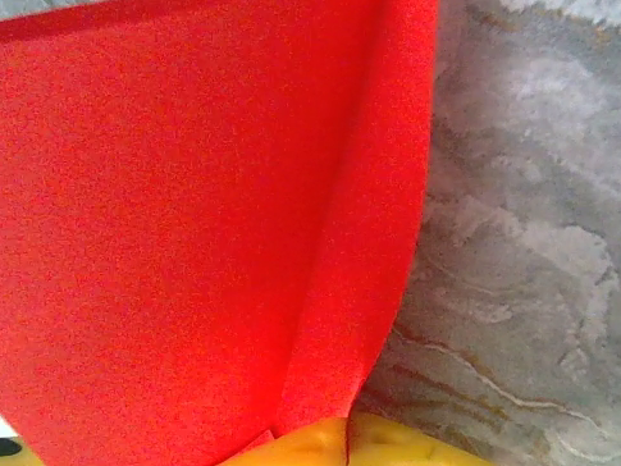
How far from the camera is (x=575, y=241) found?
7.0 cm

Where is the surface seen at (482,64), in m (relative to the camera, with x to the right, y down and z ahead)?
(0.026, -0.025, 0.074)

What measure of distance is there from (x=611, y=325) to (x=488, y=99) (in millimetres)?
38

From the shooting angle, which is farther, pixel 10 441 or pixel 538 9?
pixel 10 441

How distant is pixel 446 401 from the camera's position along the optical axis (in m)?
0.089

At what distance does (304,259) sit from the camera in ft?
0.304

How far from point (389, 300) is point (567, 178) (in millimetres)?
35

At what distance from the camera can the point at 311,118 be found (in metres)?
0.079

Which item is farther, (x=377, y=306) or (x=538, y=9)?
(x=377, y=306)

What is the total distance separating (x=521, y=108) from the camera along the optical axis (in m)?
0.071

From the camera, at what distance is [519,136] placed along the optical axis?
7.2 cm

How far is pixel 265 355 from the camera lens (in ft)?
0.328

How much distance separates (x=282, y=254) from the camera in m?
0.089

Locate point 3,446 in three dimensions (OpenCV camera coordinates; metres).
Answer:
(-0.074, 0.052, 0.123)

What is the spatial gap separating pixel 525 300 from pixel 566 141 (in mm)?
25

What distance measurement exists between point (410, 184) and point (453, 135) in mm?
10

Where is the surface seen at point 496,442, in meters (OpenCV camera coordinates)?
(0.032, 0.037, 0.084)

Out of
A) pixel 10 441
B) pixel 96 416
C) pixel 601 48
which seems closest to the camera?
pixel 601 48

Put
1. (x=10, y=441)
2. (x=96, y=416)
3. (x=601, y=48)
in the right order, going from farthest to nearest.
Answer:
(x=10, y=441) > (x=96, y=416) > (x=601, y=48)

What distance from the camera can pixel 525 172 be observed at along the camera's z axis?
73 mm

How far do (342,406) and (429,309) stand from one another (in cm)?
2.6

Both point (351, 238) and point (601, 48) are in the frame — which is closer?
point (601, 48)
